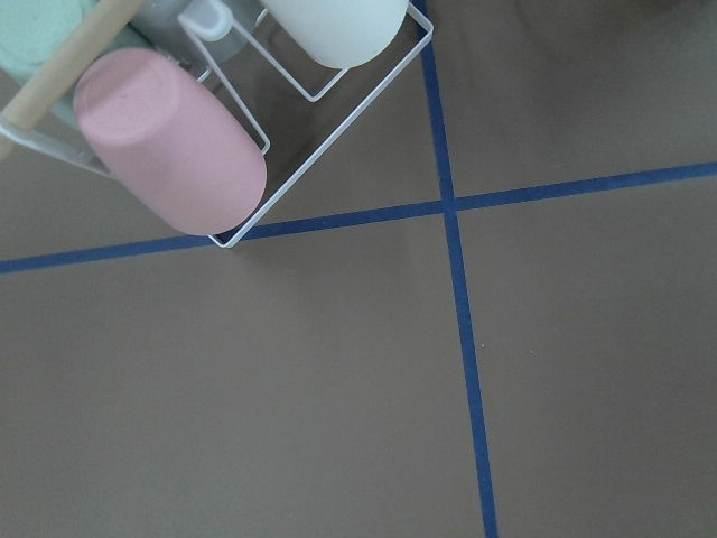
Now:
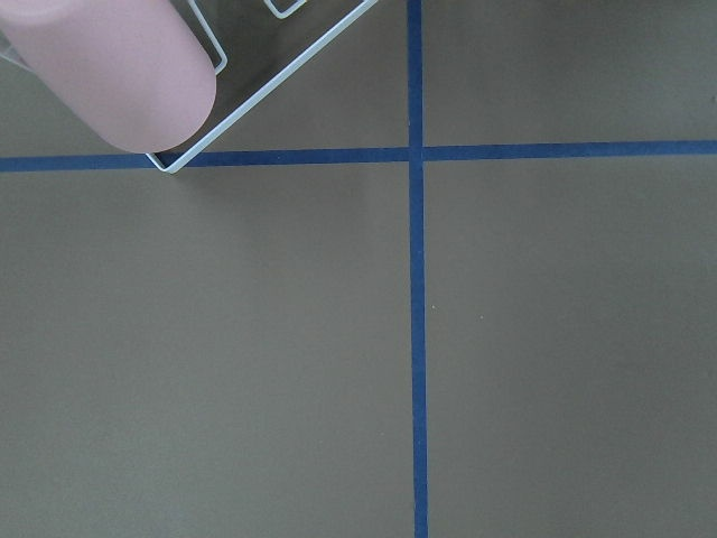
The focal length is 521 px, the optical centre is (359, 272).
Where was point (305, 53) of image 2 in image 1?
[338, 128]
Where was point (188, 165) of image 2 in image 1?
[243, 239]
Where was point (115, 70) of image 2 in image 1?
[188, 171]
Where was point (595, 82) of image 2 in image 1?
[607, 120]
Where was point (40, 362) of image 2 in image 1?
[124, 433]
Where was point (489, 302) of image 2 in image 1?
[535, 335]
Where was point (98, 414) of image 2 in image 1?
[179, 477]
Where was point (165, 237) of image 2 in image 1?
[227, 306]
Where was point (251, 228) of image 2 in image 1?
[305, 289]
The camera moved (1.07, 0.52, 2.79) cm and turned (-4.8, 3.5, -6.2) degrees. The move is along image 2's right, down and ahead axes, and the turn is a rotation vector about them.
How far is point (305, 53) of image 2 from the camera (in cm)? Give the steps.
In image 1: (338, 128)
Lens distortion: small
Corrected for the turn = (338, 128) rotated by (4.8, -3.5, 6.2) degrees = (324, 76)
Disparity in y = 76 - 53 = 23 px
Pixels from centre = 76 - 272 = -196 px
Depth = (focal length * move down - pixels from centre * move ahead) / disparity = (521 * 0.52 - (-196) * 2.79) / 23 = (270.92 - (-546.84)) / 23 = 817.76 / 23 = 35.6 cm
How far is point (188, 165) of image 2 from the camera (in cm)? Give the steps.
In image 1: (243, 239)
Lens distortion: small
Corrected for the turn = (243, 239) rotated by (4.8, -3.5, 6.2) degrees = (215, 180)
Disparity in x = 215 - 188 = 27 px
Pixels from centre = 215 - 359 = -144 px
Depth = (focal length * move right - pixels from centre * move ahead) / disparity = (521 * 1.07 - (-144) * 2.79) / 27 = (557.47 - (-401.76)) / 27 = 959.23 / 27 = 35.5 cm
